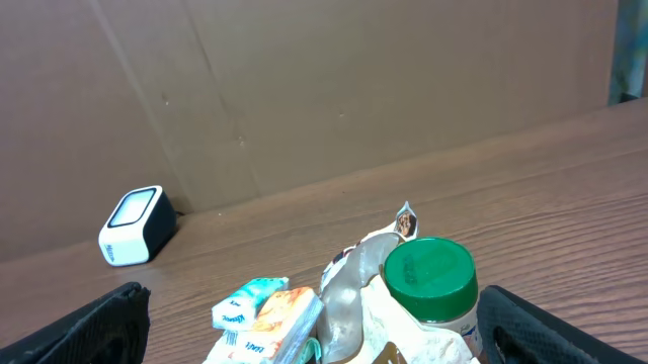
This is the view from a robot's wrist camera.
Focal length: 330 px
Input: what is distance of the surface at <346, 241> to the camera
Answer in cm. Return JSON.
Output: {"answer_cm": 43.7}
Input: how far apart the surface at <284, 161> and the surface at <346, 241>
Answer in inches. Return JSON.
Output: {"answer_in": 9.6}
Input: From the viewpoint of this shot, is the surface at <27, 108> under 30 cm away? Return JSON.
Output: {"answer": false}
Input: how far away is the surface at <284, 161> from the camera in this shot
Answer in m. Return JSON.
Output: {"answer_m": 0.624}
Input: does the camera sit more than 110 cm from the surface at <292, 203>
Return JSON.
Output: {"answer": false}
